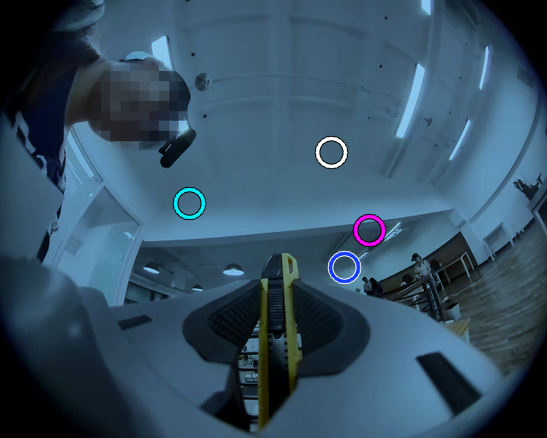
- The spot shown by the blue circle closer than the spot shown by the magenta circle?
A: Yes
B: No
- B
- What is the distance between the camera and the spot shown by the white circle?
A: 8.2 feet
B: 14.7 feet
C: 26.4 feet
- A
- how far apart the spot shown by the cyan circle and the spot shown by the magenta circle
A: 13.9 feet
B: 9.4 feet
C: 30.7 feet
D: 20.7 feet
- D
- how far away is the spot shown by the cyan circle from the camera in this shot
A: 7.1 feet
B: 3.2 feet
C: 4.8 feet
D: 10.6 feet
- A
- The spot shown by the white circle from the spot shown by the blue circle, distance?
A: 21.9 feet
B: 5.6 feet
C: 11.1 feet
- A
